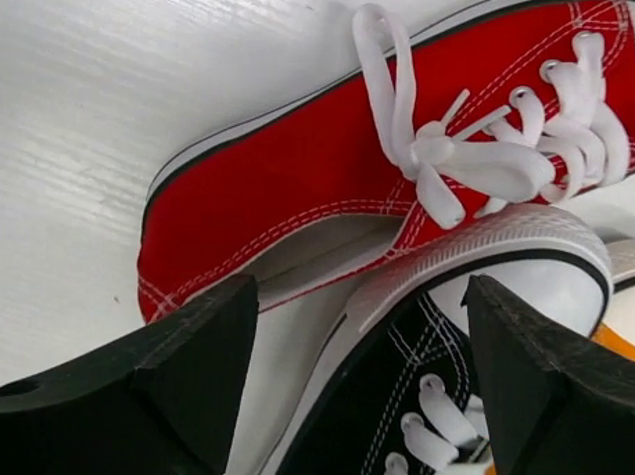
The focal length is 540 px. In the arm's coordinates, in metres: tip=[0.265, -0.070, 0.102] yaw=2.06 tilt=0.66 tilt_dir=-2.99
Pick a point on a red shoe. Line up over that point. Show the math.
Red shoe: pixel (589, 79)
Where the gripper would land: (324, 220)
Gap right in the picture ~ 0.098 m
Gap up in the picture ~ 0.053 m
Picture right, in the arm's axes = (cos(yaw), sin(yaw)) = (cos(2.06), sin(2.06)) = (-0.470, 0.883)
Picture up, in the arm's axes = (-sin(yaw), cos(yaw)) = (-0.883, -0.470)
Move = gap right * picture right + gap up * picture up = 0.098 * (-0.470, 0.883) + 0.053 * (-0.883, -0.470) = (-0.093, 0.062) m
Goal = tip + move = (0.265, -0.070) + (-0.093, 0.062) = (0.172, -0.008) m
Distance to move = sqrt((-0.093)**2 + 0.062**2) = 0.112 m
Lined up already (within 0.02 m)? 0.112 >= 0.02, so no
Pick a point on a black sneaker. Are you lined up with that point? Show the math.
Black sneaker: pixel (380, 459)
Where the gripper would land: (324, 220)
Gap right in the picture ~ 0.012 m
Gap up in the picture ~ -0.080 m
Picture right, in the arm's axes = (cos(yaw), sin(yaw)) = (cos(2.06), sin(2.06)) = (-0.470, 0.883)
Picture up, in the arm's axes = (-sin(yaw), cos(yaw)) = (-0.883, -0.470)
Move = gap right * picture right + gap up * picture up = 0.012 * (-0.470, 0.883) + (-0.080) * (-0.883, -0.470) = (0.065, 0.048) m
Goal = tip + move = (0.265, -0.070) + (0.065, 0.048) = (0.330, -0.022) m
Distance to move = sqrt(0.065**2 + 0.048**2) = 0.081 m
Lined up (within 0.02 m)? 0.081 >= 0.02, so no
